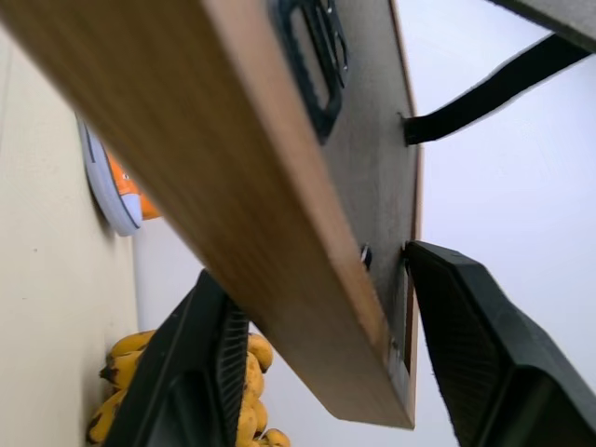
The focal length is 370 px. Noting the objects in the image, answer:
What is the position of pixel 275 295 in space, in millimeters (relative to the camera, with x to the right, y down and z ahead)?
(-4, 13, 64)

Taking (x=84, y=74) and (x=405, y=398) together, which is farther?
(x=405, y=398)

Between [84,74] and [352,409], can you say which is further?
[352,409]

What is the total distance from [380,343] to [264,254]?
0.097ft

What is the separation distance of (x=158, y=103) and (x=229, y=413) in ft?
0.177

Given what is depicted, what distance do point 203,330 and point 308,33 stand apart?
0.177ft

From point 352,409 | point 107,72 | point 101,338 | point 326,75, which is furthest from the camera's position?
point 101,338

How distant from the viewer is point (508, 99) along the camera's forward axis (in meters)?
0.117

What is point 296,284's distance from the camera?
0.198ft

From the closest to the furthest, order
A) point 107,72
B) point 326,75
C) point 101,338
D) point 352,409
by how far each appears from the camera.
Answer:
1. point 107,72
2. point 326,75
3. point 352,409
4. point 101,338

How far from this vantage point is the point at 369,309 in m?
0.064

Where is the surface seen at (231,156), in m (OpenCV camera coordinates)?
(-0.009, -0.009, 0.051)

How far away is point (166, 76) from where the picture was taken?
46 millimetres

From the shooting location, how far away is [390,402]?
8.6 cm

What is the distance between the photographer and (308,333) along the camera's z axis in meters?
0.070

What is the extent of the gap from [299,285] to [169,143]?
3.0 cm

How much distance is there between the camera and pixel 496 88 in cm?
11.9

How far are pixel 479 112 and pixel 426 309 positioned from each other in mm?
79

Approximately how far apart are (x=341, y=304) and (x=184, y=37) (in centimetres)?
4.4

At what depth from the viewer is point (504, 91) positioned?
118mm

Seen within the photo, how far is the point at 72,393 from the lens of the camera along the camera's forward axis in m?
0.313

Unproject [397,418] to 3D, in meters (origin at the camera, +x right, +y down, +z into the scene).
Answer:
(0.026, 0.050, 0.093)

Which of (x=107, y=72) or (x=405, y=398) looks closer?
(x=107, y=72)
